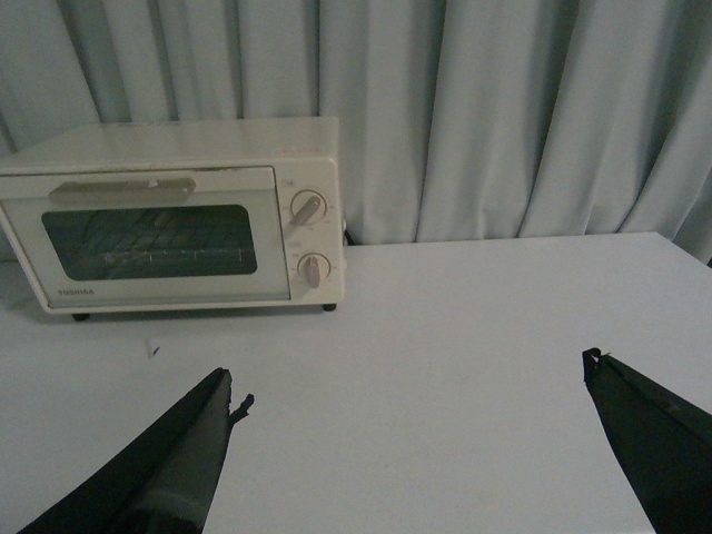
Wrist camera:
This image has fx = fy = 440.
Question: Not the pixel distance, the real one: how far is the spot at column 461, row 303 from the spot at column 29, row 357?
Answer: About 20.0 in, straight-line.

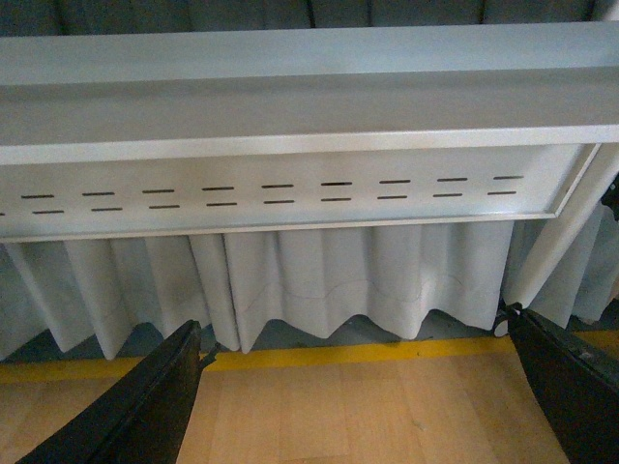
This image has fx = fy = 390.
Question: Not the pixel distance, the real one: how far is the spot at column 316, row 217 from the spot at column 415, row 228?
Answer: About 7.4 in, straight-line.

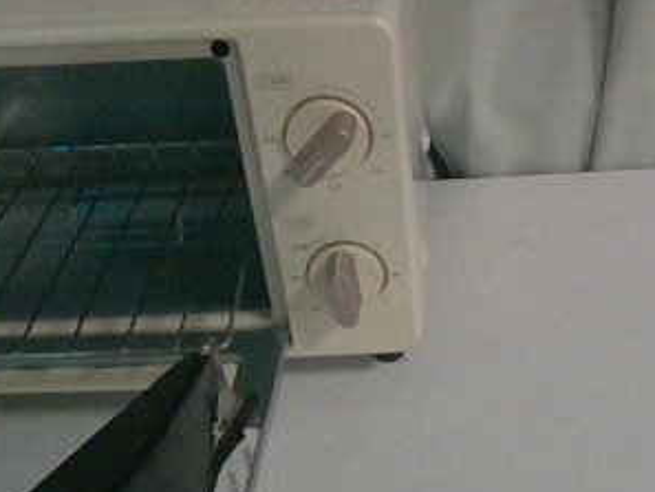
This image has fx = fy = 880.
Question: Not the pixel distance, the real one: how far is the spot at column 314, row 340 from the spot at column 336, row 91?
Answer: About 5.3 in, straight-line.

